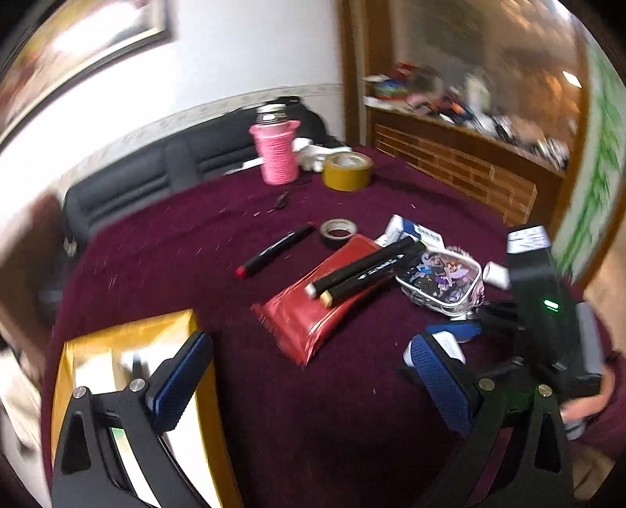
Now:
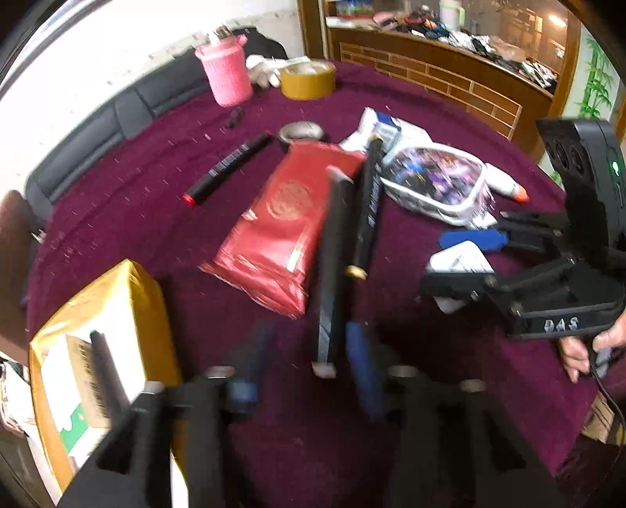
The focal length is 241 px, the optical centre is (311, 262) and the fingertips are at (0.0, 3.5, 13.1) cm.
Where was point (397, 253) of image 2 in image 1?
[402, 334]
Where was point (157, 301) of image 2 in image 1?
[207, 348]
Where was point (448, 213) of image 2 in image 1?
[446, 308]
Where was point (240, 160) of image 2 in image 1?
[286, 246]
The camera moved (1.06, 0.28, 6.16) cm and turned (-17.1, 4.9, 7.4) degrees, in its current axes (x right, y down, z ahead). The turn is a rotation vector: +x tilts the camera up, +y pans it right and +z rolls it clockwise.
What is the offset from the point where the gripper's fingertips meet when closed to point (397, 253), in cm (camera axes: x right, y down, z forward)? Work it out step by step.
In image 1: (402, 334)
Lens distortion: too large to triangulate
Depth by eye ≈ 18.8 cm
Right of the camera ≈ 7.0 cm
Down from the camera ≈ -0.8 cm
From the fingertips = (right, down, depth) - fingertips = (7.0, -0.8, 18.8) - (0.0, 3.5, 13.1) = (7.0, -4.3, 5.7) cm
If I closed now, would that point be between the fingertips? no
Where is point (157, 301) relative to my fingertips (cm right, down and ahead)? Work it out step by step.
In image 1: (207, 348)
Lens distortion: too large to triangulate
Depth by eye ≈ 17.2 cm
Right of the camera ≈ -13.1 cm
Down from the camera ≈ 3.2 cm
From the fingertips = (right, down, depth) - fingertips = (-13.1, 3.2, 17.2) - (0.0, 3.5, 13.1) = (-13.1, -0.3, 4.1) cm
If I closed now, would that point be between the fingertips? no
